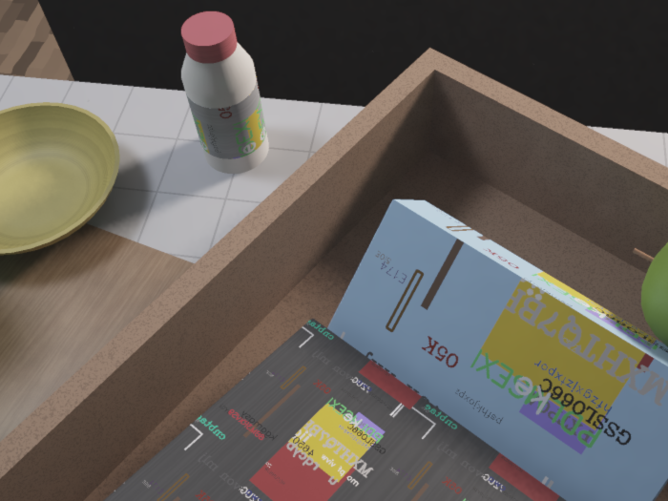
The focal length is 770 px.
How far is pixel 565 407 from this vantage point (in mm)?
338

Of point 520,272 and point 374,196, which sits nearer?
point 520,272

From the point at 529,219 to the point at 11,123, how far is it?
1.143 feet

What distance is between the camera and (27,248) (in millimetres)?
454

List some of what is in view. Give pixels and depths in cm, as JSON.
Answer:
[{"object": "bowl", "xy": [37, 176], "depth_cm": 51.7}, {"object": "bottle", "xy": [222, 94], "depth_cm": 45.5}, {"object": "box", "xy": [527, 363], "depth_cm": 34.5}]

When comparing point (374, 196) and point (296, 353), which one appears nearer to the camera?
point (296, 353)

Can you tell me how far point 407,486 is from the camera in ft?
1.060

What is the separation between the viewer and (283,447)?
331 mm

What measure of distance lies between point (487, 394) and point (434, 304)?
0.158ft

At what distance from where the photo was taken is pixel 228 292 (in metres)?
0.398

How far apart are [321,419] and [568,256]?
200 mm

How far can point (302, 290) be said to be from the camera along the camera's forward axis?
0.455 m

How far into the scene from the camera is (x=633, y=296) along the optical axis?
440 millimetres

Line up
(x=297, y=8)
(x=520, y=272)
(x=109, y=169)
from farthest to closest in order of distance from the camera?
(x=297, y=8), (x=109, y=169), (x=520, y=272)

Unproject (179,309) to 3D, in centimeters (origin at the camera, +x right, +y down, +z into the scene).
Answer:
(-7.4, 2.8, 36.9)

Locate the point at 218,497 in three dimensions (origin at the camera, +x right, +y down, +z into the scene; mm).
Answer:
(-47, 100, 314)

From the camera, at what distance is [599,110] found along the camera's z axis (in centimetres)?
73.9

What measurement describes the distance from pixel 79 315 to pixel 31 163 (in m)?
0.129
